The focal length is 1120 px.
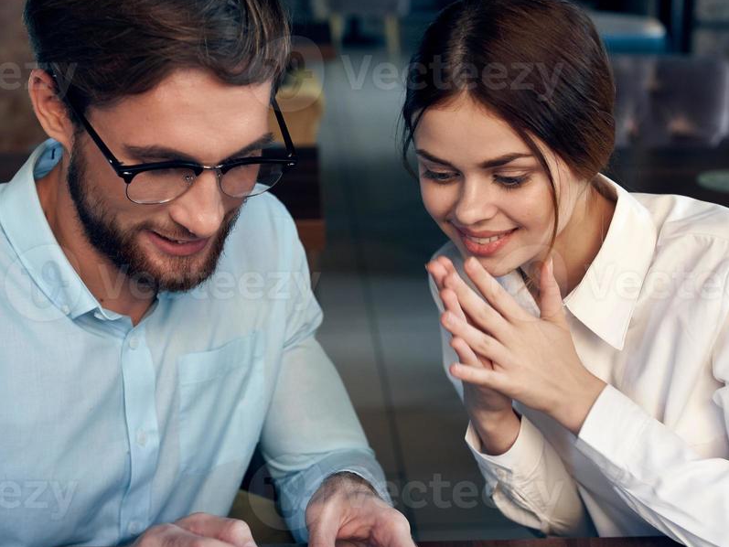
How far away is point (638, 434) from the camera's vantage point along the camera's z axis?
131 centimetres

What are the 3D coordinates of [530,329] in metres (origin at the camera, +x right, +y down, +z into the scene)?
(0.19, 0.07, 1.31)

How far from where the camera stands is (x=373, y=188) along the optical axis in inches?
233

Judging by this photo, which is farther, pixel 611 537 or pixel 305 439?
pixel 305 439

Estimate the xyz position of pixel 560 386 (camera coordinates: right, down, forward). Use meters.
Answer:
(0.23, 0.13, 1.31)

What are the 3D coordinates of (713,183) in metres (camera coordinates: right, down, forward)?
(1.01, -0.26, 3.27)

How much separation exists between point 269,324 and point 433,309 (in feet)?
8.91

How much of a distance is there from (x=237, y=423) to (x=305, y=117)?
309 cm

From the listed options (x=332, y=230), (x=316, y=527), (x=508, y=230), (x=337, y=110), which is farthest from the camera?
(x=337, y=110)

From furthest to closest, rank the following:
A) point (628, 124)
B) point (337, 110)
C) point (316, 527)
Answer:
point (337, 110) → point (628, 124) → point (316, 527)

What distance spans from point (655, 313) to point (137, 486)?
0.72m

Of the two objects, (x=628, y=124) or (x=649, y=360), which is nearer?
(x=649, y=360)

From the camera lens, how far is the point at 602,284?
4.90 ft

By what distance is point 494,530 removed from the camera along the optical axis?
8.98 feet

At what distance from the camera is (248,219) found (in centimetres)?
172

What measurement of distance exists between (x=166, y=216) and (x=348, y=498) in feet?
1.30

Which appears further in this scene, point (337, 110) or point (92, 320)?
point (337, 110)

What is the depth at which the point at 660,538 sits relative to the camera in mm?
1318

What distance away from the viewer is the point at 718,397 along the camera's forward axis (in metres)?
1.37

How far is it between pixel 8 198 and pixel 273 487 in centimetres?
64

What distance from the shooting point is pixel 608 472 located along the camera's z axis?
131 centimetres

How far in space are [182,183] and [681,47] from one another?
5940mm

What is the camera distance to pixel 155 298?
1502mm
